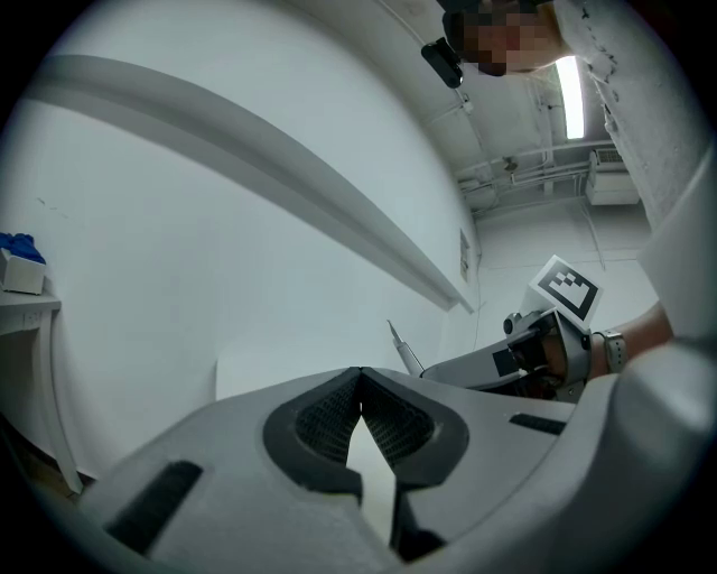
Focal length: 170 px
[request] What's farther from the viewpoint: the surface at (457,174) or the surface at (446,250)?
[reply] The surface at (457,174)
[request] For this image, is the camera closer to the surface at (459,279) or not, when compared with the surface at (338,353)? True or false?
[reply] False
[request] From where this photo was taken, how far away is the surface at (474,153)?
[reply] 148 centimeters
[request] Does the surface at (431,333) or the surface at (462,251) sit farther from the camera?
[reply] The surface at (462,251)
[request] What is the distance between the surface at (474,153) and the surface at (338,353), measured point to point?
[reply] 252 centimeters
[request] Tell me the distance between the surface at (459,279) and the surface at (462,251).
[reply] 45 centimeters
